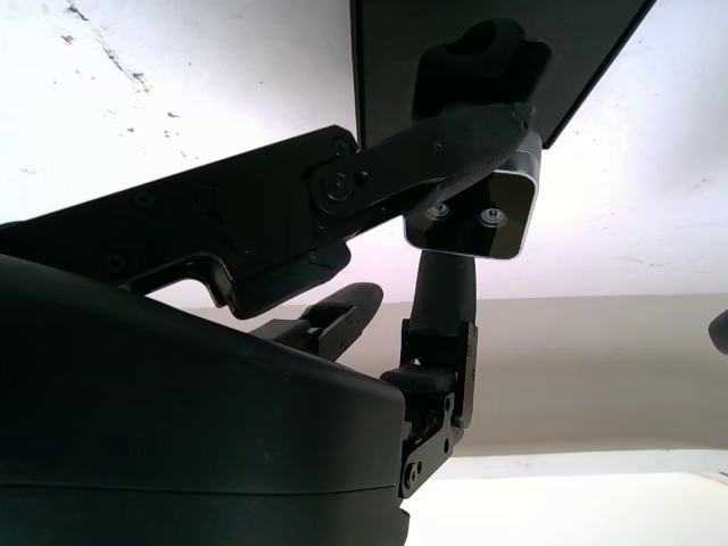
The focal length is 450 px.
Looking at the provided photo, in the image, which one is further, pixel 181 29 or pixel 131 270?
pixel 181 29

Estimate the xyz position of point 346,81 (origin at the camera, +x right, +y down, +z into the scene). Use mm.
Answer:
(-13, -93, 214)

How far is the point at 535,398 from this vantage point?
0.746 metres

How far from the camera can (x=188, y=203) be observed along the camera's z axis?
76 mm

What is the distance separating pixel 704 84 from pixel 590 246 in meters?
0.268

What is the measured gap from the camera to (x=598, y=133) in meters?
0.262

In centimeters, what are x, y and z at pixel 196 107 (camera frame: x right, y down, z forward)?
(-9.2, -8.6, 23.0)

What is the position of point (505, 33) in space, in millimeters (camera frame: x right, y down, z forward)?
(49, -89, 164)

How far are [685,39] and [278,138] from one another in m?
0.203

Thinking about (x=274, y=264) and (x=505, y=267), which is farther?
(x=505, y=267)

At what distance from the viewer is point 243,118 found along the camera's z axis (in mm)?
241

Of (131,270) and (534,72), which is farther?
(534,72)

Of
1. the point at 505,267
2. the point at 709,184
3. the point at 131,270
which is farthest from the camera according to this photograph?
the point at 505,267

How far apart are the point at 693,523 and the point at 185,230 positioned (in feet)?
2.731

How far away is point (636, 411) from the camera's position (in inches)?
28.91

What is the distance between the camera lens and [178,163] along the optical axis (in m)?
0.284

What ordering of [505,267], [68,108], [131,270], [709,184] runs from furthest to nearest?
[505,267] > [709,184] > [68,108] > [131,270]

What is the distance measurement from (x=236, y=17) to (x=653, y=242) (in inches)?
18.01

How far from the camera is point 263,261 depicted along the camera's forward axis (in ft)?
0.267

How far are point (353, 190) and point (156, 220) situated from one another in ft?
0.118

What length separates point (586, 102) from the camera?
23.3 centimetres

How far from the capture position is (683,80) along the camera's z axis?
0.218 meters
